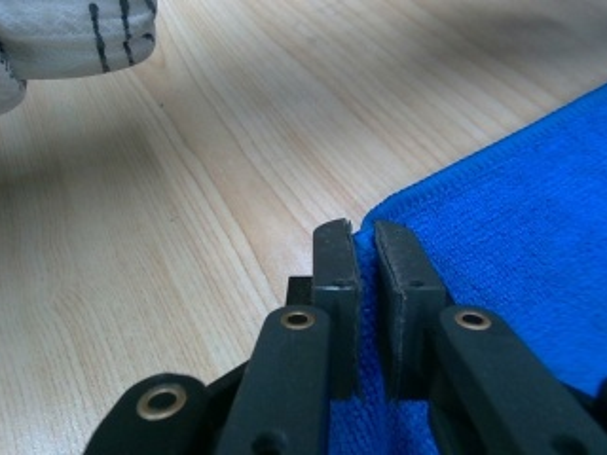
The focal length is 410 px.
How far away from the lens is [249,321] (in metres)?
0.134

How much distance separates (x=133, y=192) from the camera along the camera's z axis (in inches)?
6.61

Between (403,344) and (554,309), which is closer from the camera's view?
(403,344)

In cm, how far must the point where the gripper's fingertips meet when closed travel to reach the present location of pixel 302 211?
4.6

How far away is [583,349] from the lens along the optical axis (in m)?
0.100

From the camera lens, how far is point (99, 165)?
0.177m

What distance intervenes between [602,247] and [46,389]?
0.179 metres

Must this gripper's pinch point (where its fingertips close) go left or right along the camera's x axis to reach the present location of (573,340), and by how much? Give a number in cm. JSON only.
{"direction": "right", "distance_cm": 5.5}

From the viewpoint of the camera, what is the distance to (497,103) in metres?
0.172

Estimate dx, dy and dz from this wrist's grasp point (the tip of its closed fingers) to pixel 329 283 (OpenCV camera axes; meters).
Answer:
(-0.009, 0.004, -0.034)

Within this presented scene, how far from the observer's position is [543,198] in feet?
0.468

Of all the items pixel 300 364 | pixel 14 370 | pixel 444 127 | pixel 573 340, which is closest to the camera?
pixel 300 364

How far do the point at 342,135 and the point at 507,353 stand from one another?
127mm

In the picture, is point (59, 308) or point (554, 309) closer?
point (554, 309)

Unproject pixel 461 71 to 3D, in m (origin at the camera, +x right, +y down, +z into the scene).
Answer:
(0.073, -0.072, 0.185)

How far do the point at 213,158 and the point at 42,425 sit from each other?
0.107m

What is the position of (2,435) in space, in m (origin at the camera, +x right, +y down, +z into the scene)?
(-0.088, 0.061, 0.124)

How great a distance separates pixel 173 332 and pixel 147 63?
0.145 m

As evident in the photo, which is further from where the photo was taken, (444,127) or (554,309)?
(444,127)

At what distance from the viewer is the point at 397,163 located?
16.1 centimetres

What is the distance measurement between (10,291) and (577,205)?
0.202 m

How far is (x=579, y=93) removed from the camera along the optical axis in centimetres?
17.1

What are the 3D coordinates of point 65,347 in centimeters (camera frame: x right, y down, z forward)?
(-7.7, 3.9, 13.6)

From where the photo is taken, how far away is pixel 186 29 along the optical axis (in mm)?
223

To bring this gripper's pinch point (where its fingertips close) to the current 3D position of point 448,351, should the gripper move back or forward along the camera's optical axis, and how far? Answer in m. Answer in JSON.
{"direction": "back", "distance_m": 0.048}

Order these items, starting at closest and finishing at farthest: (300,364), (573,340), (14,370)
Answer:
(300,364), (573,340), (14,370)
